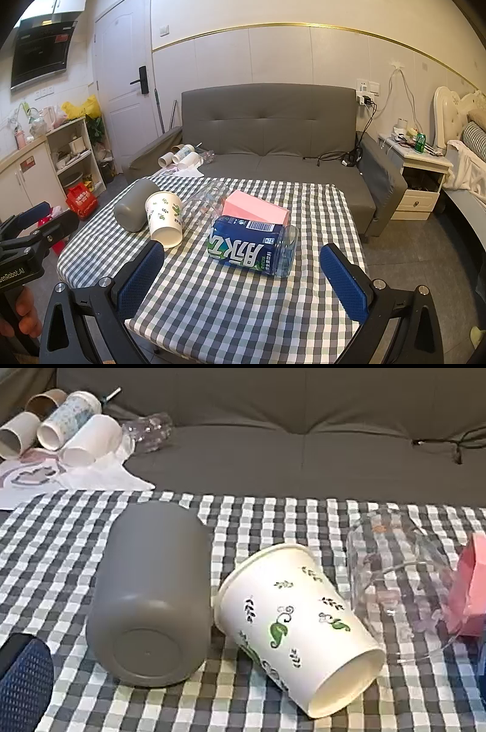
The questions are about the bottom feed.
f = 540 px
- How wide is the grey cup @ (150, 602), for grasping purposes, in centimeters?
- 6.5 centimeters.
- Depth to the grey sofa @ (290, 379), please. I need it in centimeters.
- 116.3 centimeters.
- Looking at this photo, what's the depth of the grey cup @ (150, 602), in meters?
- 0.265 meters.
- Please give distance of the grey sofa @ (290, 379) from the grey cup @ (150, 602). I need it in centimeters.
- 95.1 centimeters.
